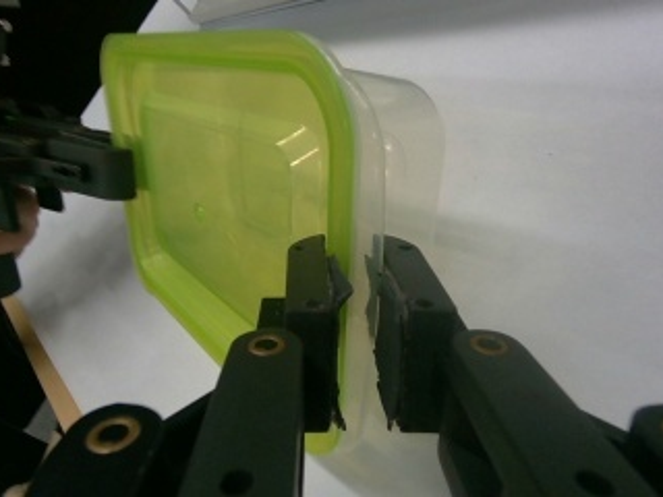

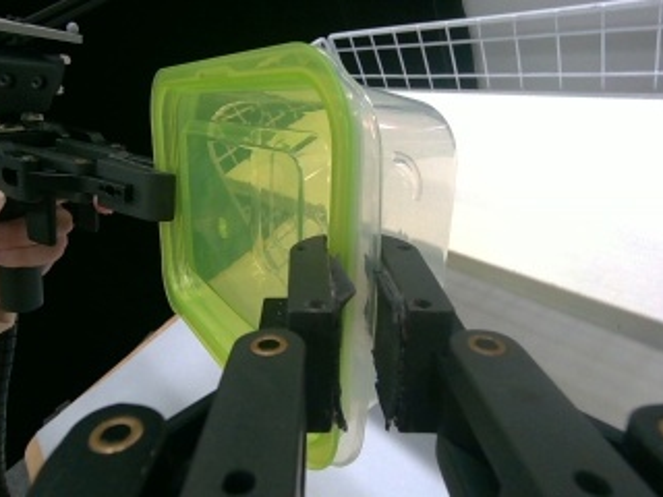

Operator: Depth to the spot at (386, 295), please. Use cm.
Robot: 8.6 cm.
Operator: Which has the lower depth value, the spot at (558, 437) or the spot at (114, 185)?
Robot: The spot at (558, 437).
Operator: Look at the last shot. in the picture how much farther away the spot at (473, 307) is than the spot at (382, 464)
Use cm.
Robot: 6.5 cm.
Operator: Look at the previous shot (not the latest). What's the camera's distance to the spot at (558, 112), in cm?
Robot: 16.5 cm.
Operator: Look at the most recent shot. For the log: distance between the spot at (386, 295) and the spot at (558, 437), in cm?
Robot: 3.9 cm.
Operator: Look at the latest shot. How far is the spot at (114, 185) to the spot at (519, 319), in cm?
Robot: 33.9 cm.
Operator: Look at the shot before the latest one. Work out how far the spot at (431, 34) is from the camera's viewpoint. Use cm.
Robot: 22.2 cm.
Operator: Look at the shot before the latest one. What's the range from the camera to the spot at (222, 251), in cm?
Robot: 19.4 cm.
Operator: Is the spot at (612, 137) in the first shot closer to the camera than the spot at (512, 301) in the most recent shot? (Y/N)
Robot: Y.
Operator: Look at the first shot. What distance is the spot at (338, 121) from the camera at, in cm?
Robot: 8.8 cm.
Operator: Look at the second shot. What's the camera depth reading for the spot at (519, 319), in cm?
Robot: 39.8 cm.
